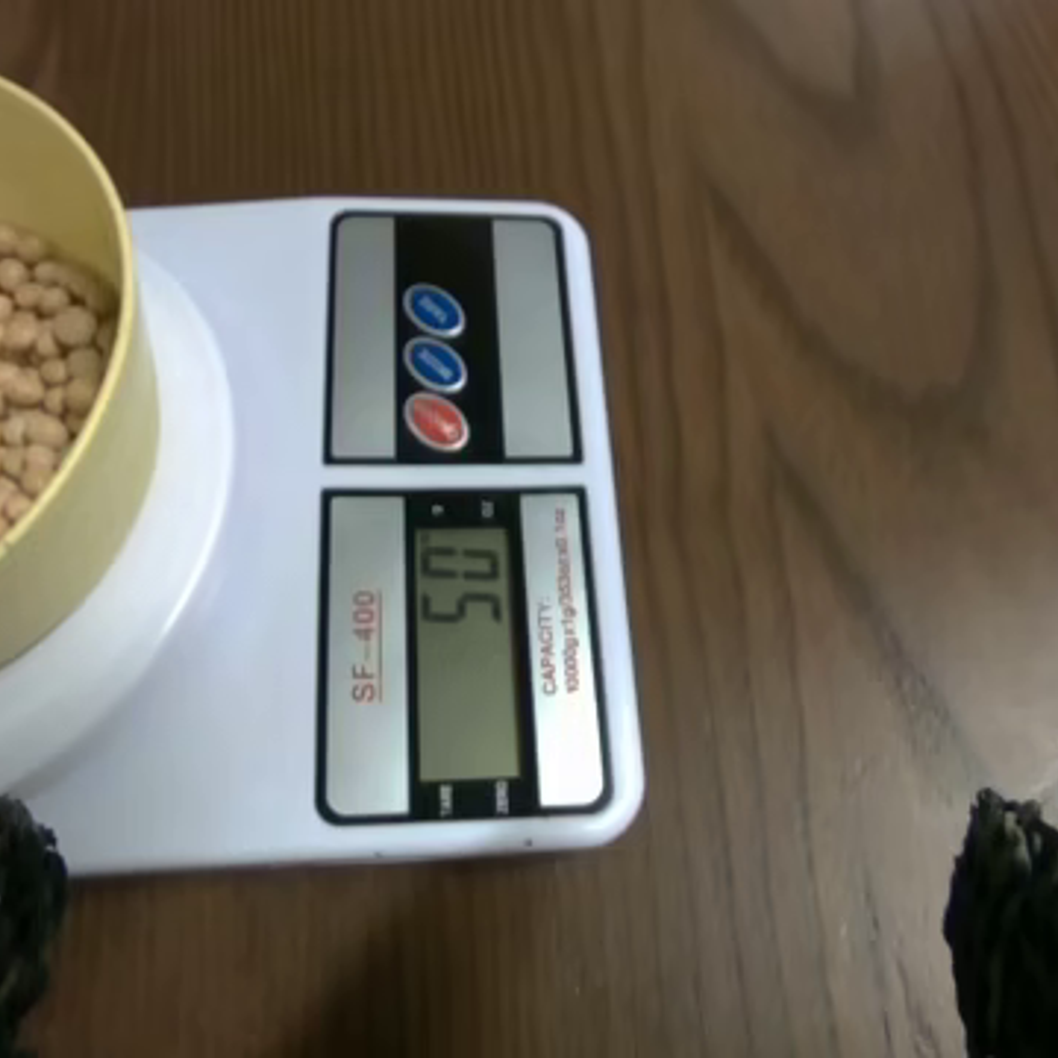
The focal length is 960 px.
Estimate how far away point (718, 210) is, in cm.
25.6
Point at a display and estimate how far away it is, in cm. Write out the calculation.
Location: (465, 724)
Edges: (460, 531), (469, 778)
Size in the image = √((469 − 460)² + (778 − 531)²) = 247 px
Physical size ≈ 5.0 cm
Depth = focal length × physical size / size in the image = 960 × 5.0 / 247 = 19.4 cm
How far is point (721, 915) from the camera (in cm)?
18.7
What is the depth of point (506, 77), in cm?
27.8
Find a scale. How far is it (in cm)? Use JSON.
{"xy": [327, 680], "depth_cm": 18.6}
